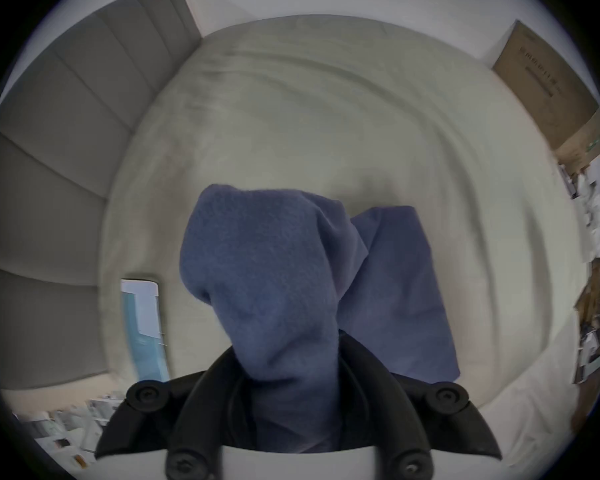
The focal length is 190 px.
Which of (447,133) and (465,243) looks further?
(447,133)

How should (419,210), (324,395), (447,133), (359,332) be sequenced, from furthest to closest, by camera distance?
(447,133) → (419,210) → (359,332) → (324,395)

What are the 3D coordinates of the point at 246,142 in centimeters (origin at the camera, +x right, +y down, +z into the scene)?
(-6.7, -12.4, 21.2)

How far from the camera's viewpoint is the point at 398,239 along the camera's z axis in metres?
0.163

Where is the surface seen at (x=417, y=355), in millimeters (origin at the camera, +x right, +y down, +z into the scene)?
(119, 117, 143)

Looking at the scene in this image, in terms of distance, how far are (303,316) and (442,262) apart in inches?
7.04

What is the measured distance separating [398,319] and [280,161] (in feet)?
0.680

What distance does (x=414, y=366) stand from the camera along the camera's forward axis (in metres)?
0.140

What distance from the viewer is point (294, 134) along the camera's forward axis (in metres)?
0.208

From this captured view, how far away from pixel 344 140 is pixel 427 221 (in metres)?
0.133

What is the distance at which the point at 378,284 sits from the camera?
15.6 centimetres

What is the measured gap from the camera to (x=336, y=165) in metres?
0.195

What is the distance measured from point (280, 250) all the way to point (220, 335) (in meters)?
0.156

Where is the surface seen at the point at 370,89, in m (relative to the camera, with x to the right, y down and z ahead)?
(0.110, -0.237, 0.222)

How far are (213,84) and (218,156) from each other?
8.20 inches

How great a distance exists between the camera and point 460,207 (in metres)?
0.175

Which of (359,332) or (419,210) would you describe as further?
(419,210)

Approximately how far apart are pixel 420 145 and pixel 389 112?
0.219 ft

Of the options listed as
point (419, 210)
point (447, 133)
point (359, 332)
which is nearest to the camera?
point (359, 332)

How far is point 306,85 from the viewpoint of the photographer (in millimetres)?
230

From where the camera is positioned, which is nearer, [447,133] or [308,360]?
[308,360]

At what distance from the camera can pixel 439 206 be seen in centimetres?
17.7

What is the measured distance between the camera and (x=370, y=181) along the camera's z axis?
0.619 ft
